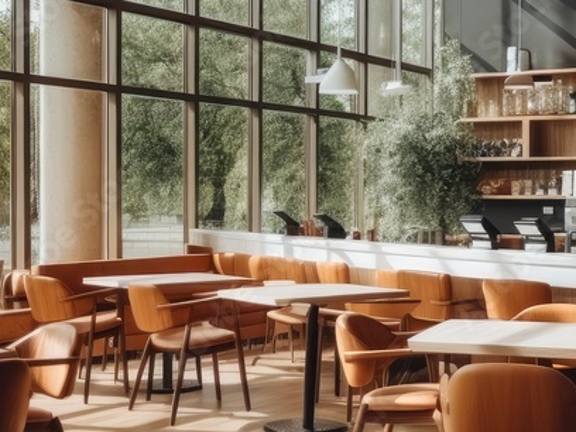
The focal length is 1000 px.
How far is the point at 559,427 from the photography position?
3.15 m

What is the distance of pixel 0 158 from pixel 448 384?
19.1ft

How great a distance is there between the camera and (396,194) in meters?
11.3

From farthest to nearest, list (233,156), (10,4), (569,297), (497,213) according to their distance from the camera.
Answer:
(497,213)
(233,156)
(10,4)
(569,297)

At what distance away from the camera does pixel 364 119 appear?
40.5 feet

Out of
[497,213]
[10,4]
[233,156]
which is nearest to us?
[10,4]

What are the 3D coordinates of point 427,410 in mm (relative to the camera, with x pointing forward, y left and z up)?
(4301, -605, -843)

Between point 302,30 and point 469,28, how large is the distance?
2783mm

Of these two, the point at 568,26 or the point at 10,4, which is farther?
the point at 568,26

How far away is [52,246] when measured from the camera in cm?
876

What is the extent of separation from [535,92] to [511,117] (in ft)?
1.41

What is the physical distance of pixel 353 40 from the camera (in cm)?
1208

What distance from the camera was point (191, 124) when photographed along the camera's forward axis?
9939 millimetres

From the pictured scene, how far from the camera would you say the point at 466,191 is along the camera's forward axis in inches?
452

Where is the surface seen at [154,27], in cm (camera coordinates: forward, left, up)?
(955, 124, 177)

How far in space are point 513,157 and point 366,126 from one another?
1862 mm

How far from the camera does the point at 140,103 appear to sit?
9.48 metres

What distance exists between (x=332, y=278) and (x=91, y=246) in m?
2.50

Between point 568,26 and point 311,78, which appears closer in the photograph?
point 311,78

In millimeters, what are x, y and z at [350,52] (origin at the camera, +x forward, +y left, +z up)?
(11983, -761, 1961)

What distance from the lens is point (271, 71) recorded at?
10948 millimetres

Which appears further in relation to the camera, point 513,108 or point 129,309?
point 513,108

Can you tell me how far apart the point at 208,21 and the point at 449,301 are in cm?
442
